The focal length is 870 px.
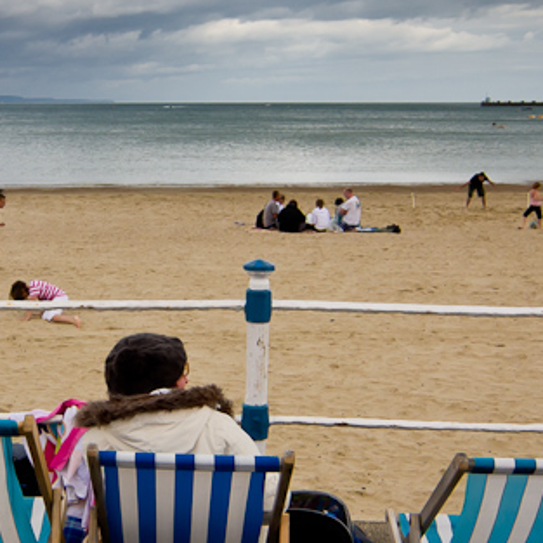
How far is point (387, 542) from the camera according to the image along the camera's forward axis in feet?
12.0

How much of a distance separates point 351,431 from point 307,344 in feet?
7.83

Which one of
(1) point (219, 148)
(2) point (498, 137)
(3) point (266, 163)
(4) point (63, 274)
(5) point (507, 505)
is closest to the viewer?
(5) point (507, 505)

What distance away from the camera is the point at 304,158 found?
51.5 m

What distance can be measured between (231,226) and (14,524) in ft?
54.8

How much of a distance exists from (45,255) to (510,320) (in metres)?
8.14

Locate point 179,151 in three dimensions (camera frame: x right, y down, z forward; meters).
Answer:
(-5.90, -7.61, 55.43)

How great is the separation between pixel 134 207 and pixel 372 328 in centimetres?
1490

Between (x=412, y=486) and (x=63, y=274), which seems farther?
(x=63, y=274)

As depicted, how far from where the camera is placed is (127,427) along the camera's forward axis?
2762 mm

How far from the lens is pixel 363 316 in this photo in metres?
10.0

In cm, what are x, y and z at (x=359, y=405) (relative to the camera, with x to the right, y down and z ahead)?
(72, 110, 723)

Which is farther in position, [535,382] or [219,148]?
[219,148]

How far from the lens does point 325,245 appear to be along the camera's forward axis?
53.3 ft

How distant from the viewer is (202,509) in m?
2.48

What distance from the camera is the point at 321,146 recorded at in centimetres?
6499

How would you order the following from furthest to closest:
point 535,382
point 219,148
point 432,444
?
point 219,148 > point 535,382 > point 432,444

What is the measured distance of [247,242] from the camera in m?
16.7

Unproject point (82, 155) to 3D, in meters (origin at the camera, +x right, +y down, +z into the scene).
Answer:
(-11.21, -6.91, 50.91)

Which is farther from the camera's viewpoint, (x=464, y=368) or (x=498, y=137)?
(x=498, y=137)

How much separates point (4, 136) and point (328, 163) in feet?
130

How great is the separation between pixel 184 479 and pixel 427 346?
6.78 meters

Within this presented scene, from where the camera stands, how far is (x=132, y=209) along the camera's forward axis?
23024 millimetres
